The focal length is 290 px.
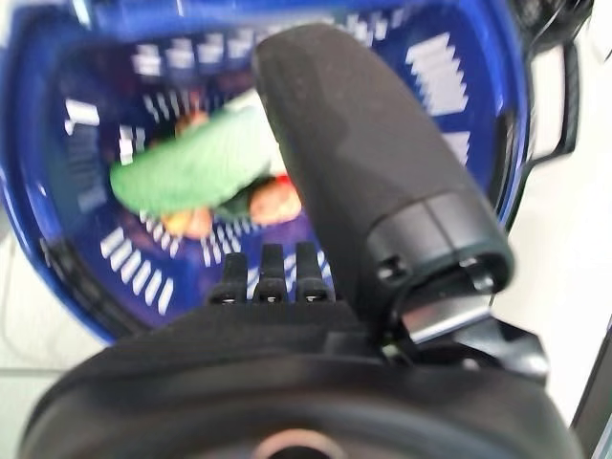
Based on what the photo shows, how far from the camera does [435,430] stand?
0.143 ft

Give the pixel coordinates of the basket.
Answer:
[115, 86]
